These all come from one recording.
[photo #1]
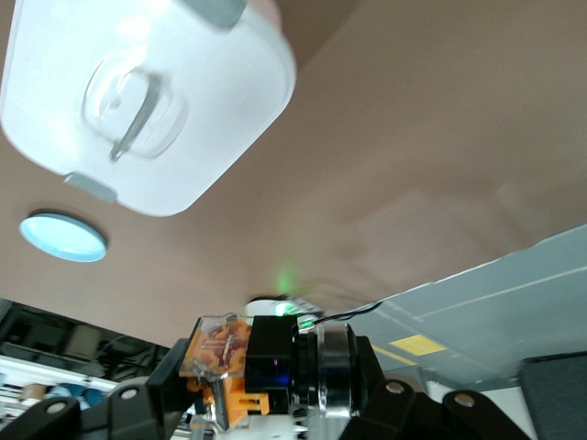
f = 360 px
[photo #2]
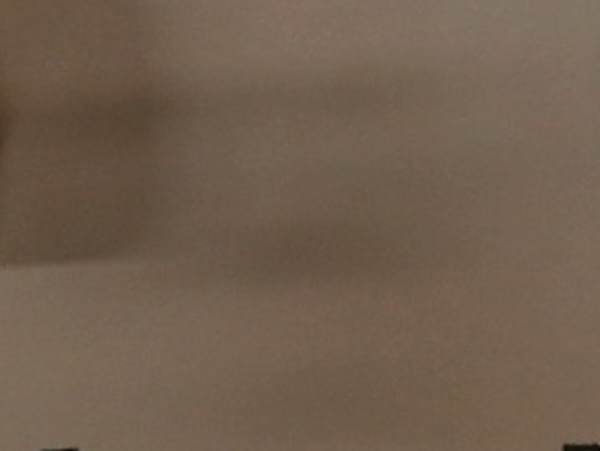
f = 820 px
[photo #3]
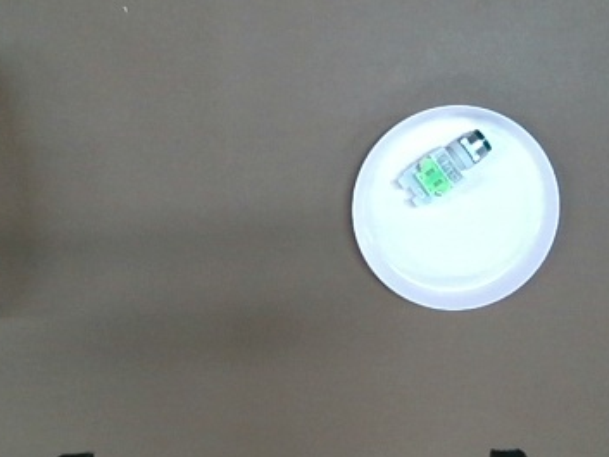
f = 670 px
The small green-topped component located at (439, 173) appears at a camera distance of 57.4 cm.
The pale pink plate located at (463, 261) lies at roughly 61.0 cm from the camera.
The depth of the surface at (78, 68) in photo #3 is 61.3 cm.
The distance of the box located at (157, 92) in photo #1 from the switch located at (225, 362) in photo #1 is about 31.7 cm.
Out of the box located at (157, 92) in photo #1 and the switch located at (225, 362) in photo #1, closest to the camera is the switch.
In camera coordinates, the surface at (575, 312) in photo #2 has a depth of 49.9 cm.
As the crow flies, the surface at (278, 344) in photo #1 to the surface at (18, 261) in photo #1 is 115.5 cm.
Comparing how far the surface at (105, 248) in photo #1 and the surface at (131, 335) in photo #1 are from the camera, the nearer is the surface at (105, 248) in photo #1.
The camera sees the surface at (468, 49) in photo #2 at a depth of 46.7 cm.
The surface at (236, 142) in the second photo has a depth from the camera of 51.7 cm.
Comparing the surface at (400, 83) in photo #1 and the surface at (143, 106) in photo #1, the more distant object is the surface at (400, 83) in photo #1.
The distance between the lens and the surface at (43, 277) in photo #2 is 57.9 cm.
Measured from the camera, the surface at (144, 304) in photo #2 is 56.7 cm away.
